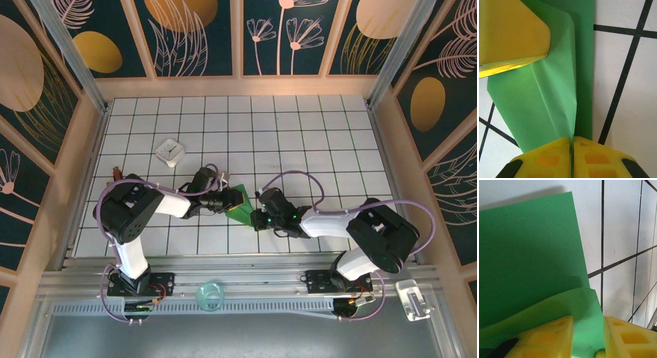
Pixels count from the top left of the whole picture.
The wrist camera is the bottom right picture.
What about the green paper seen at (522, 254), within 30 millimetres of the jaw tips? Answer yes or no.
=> No.
